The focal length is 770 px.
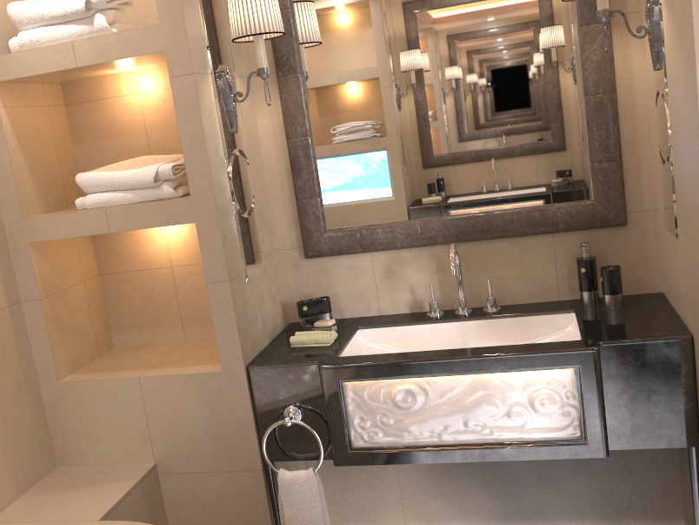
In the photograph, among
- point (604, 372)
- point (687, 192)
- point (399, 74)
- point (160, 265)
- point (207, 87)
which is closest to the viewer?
point (687, 192)

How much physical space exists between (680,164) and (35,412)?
85.5 inches

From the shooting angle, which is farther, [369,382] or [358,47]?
[358,47]

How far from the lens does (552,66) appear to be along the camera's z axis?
8.29 feet

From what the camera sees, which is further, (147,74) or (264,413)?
(147,74)

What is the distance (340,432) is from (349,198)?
0.84 meters

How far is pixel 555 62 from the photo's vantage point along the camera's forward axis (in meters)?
2.52

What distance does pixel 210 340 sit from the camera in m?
2.88

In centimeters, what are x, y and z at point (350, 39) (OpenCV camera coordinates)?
(0, -77, 265)

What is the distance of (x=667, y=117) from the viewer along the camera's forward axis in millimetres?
2183

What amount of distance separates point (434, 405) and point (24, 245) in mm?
1435

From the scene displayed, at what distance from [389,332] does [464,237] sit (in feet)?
1.39

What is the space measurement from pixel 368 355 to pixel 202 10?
119 cm

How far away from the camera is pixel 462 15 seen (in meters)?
2.55

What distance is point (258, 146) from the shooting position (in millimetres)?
2793

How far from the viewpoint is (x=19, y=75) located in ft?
7.95

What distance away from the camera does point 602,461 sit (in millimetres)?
2704

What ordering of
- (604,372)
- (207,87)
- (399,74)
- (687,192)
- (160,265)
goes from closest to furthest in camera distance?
(687,192) < (604,372) < (207,87) < (399,74) < (160,265)

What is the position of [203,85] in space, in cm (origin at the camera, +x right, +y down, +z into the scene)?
(-45, -54, 236)

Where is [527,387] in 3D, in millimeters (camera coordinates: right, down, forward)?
(518, 365, 2257)

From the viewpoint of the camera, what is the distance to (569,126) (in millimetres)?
2554

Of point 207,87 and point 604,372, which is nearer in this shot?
point 604,372

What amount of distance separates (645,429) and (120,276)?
1898 millimetres
